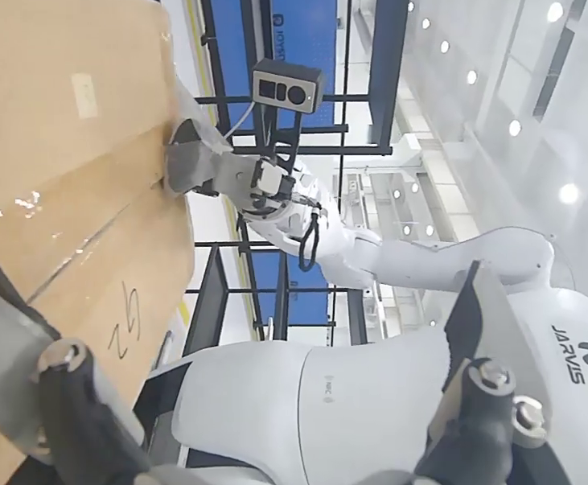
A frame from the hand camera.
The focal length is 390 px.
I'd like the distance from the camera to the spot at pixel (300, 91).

35.6 cm.

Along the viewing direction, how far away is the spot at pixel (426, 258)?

64.7 cm.

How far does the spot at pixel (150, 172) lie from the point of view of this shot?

27.3 cm.

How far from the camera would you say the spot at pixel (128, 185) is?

23.6 cm.

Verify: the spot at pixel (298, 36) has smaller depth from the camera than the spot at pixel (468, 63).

Yes.

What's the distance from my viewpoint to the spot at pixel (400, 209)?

536.0 cm.

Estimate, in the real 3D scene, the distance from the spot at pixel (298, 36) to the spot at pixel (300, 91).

283.3 cm.

